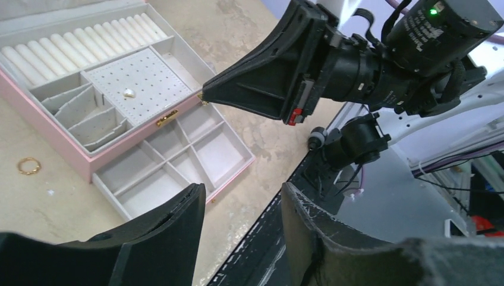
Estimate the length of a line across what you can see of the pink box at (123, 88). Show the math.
Real span ≈ 24.3 cm
Edge pixels: (59, 152), (178, 35)
Span in the image = √((178 − 59)² + (152 − 35)²) = 167 px
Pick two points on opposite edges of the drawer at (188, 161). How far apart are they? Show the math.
Real span ≈ 22.1 cm
Edge pixels: (117, 210), (234, 131)
Span in the image = √((234 − 117)² + (210 − 131)²) = 141 px
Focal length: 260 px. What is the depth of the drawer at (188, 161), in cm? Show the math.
Depth = focal length × real span ÷ span in the image = 260 × 22.1 ÷ 141 = 40.8 cm
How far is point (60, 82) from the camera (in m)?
0.300
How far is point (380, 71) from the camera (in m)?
0.233
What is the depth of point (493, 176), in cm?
107.2
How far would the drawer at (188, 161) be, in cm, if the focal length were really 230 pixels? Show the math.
Depth = focal length × real span ÷ span in the image = 230 × 22.1 ÷ 141 = 36.0 cm
